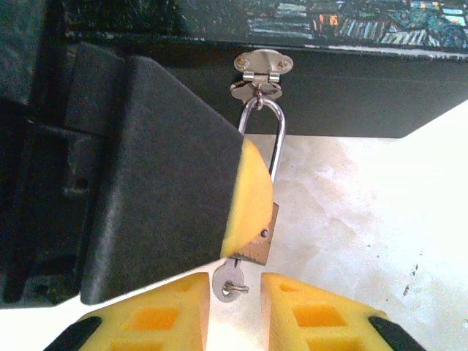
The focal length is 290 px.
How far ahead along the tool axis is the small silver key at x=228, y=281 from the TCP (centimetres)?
1.3 centimetres forward.
